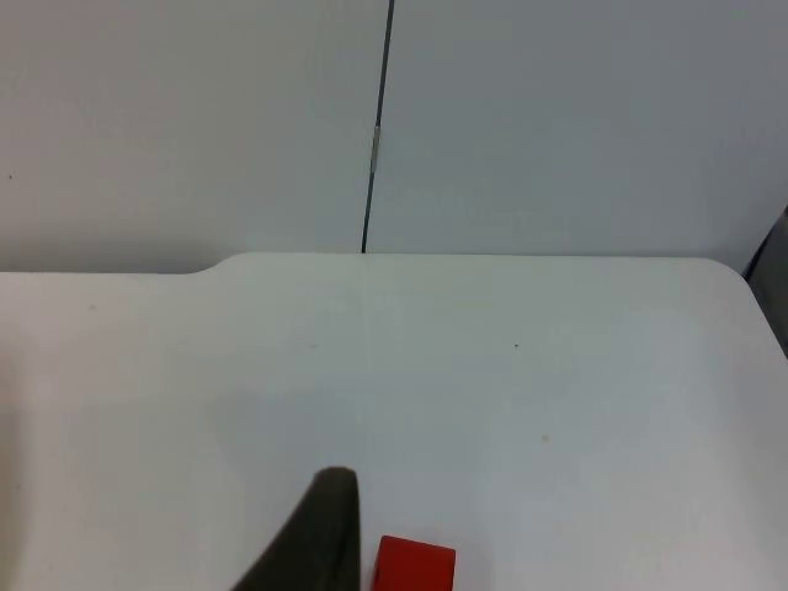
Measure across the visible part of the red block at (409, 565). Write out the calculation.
Real size ≈ 4.8 cm
Opposite edges: (375, 562), (454, 571)
Apparent size = √((454 - 375)² + (571 - 562)²) = 80 px
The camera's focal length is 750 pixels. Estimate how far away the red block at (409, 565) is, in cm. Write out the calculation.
Distance from the camera = focal length × real size / apparent size = 750 × 4.8 / 80 = 45.0 cm
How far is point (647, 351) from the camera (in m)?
0.670
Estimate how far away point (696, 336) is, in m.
0.688
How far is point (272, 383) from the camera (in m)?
0.602
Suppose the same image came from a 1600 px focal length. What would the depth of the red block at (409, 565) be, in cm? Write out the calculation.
Distance from the camera = focal length × real size / apparent size = 1600 × 4.8 / 80 = 96.0 cm
